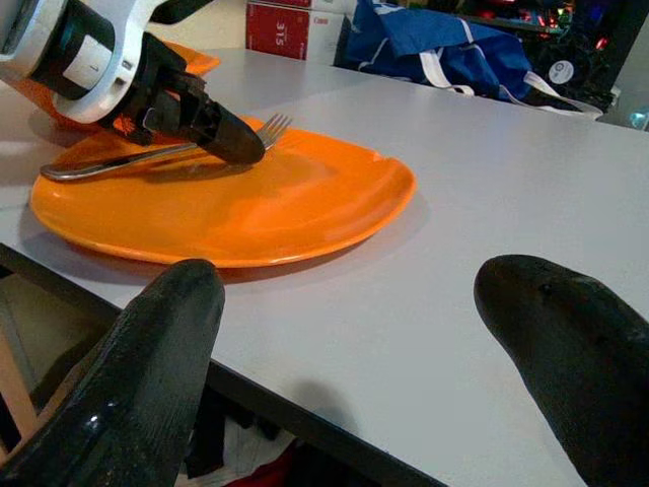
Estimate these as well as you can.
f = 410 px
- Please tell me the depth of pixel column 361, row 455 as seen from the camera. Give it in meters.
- Roughly 0.132 meters from the viewpoint.
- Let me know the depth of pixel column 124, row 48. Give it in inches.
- That's 7.8 inches.
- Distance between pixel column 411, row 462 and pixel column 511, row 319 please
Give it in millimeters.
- Approximately 64 millimeters.
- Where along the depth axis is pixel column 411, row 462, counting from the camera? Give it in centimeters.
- Close to 12.4 centimeters.
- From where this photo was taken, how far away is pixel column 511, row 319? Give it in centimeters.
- That's 8.8 centimeters.
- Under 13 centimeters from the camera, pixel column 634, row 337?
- Yes
